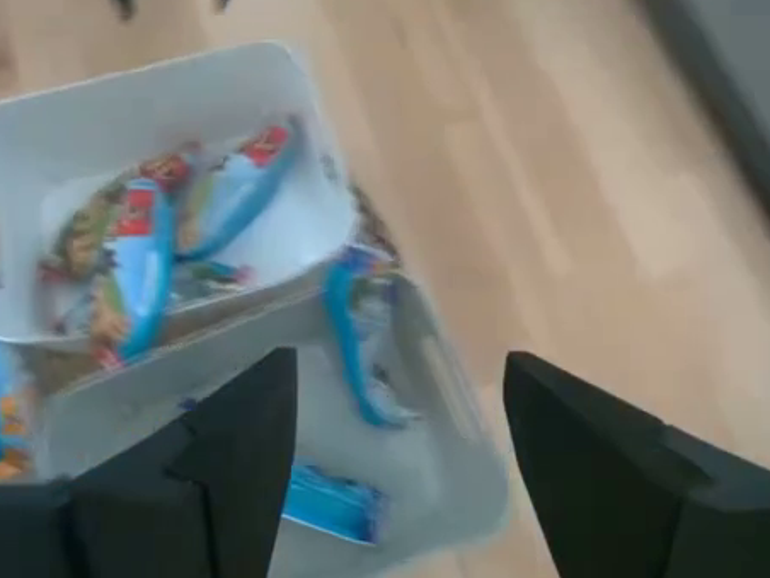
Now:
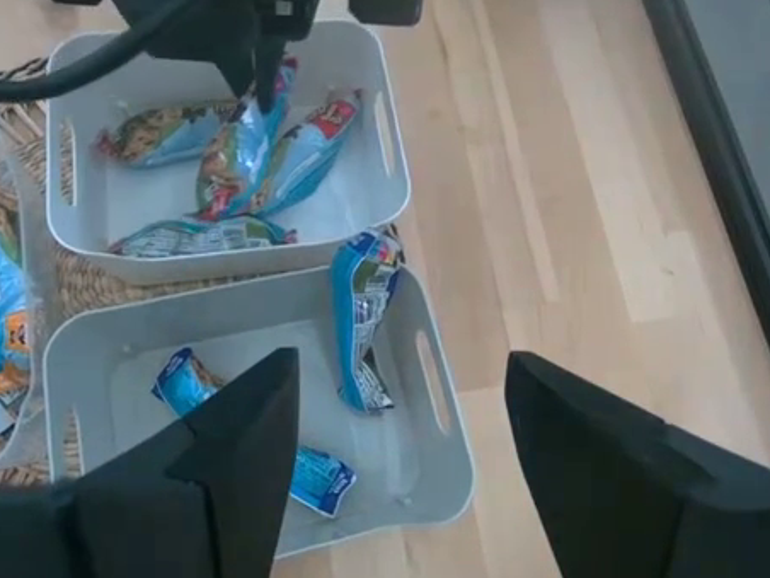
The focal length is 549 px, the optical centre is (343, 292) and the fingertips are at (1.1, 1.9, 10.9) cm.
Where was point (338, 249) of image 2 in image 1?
[327, 271]
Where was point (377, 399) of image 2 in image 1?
[395, 412]
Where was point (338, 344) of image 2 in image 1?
[345, 364]
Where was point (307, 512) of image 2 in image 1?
[343, 544]
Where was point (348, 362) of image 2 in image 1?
[358, 381]
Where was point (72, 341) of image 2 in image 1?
[72, 413]
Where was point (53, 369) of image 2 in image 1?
[55, 445]
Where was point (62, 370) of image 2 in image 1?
[64, 445]
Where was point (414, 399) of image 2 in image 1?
[435, 408]
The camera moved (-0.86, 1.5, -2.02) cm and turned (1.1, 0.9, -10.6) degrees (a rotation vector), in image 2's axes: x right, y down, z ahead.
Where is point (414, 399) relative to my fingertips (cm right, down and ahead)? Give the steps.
In image 1: (435, 408)
Lens distortion: small
Corrected for the turn = (435, 408) rotated by (-1.1, -0.9, 10.6) degrees = (403, 433)
Shift in y = 433 - 399 = 34 px
Pixels from centre = 433 - 292 = 141 px
Depth = (focal length * move down - pixels from centre * move ahead) / shift = (549 * 1.5 - 141 * (-2.02)) / 34 = (823.5 - (-284.82)) / 34 = 1108.32 / 34 = 32.6 cm
Right of the camera = (x - centre x) * depth / focal length = (414 - 343) * 32.6 / 549 = 4.2 cm
Down from the camera = (y - centre y) * depth / focal length = (399 - 292) * 32.6 / 549 = 6.4 cm
From the fingertips = (right, down, depth) - fingertips = (4.2, 6.4, 32.6) - (1.1, 1.9, 10.9) = (3.1, 4.5, 21.7) cm
Between the fingers? no
